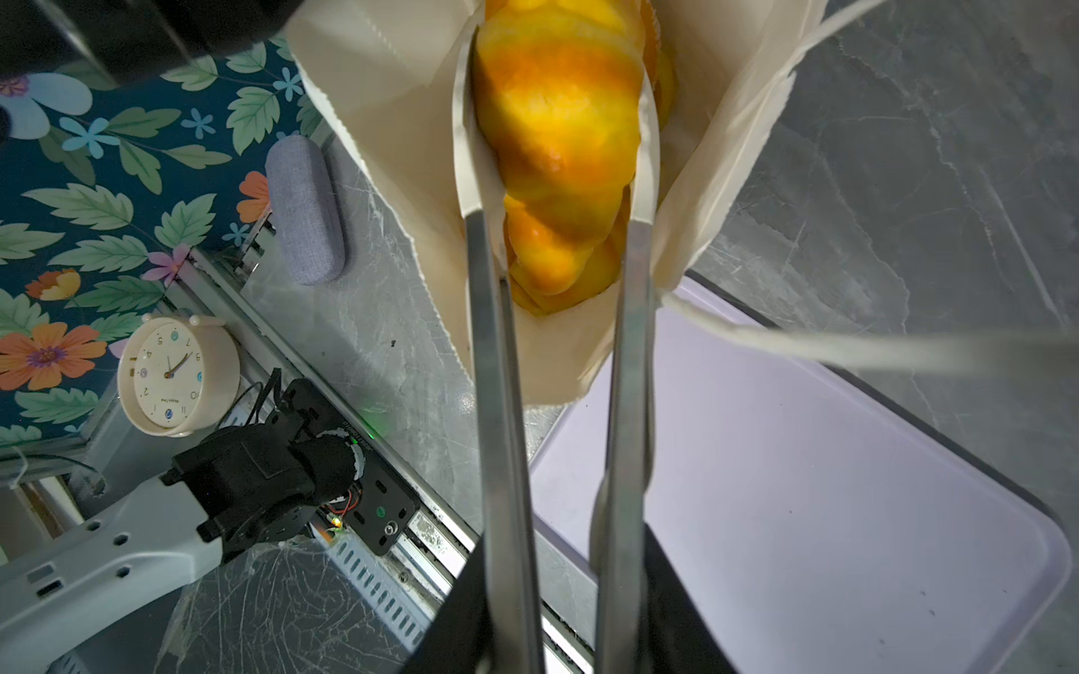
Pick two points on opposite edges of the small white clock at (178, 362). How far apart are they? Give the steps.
Physical size ≈ 12.3 cm
Edge pixels: (177, 436), (179, 318)
Size in pixels = √((179 - 177)² + (436 - 318)²) = 118 px
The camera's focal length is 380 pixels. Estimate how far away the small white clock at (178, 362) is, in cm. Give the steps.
Depth = focal length × physical size / size in pixels = 380 × 12.3 / 118 = 39.6 cm
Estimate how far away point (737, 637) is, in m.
0.335
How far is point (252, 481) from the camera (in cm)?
28.3
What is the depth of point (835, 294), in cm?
33.5
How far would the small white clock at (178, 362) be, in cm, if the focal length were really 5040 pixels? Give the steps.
Depth = focal length × physical size / size in pixels = 5040 × 12.3 / 118 = 525.4 cm
